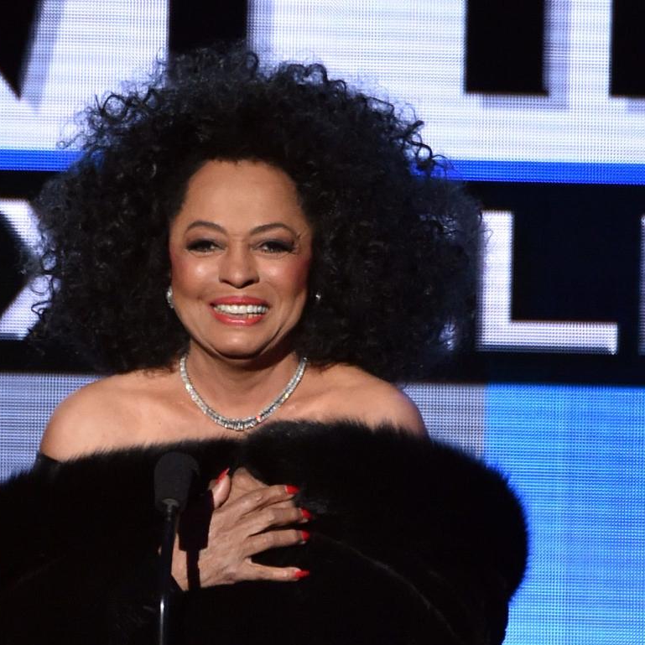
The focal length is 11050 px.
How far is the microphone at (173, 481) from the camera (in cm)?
944.1
